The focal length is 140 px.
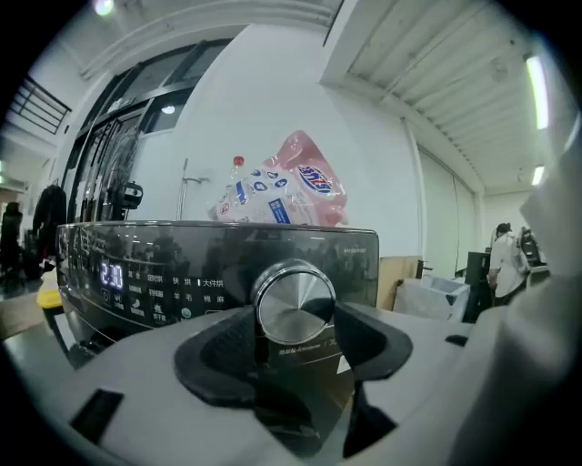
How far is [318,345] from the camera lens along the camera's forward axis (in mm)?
110

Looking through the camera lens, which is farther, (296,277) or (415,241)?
(415,241)

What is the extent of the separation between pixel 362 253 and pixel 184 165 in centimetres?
108.3

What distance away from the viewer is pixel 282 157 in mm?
241

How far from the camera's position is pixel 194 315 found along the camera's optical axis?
0.092 metres

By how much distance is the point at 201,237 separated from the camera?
0.293 feet

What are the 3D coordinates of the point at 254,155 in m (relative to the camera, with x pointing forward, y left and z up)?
(0.817, 0.259, 0.528)

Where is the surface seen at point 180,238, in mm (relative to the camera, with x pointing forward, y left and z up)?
(85, 83, -2)

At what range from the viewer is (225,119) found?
2.536 ft

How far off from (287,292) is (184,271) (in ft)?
0.266

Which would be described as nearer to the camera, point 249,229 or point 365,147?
point 249,229

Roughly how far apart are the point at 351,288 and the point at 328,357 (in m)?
0.078

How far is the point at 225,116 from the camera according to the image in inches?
30.42

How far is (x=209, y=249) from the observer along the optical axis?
0.298 feet

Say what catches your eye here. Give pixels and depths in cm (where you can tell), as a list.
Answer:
- lit display (111, 273)
- dial (293, 298): 10.3 cm

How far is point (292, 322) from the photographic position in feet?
0.331

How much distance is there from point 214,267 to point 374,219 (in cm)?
113.5

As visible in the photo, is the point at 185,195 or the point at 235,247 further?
the point at 185,195
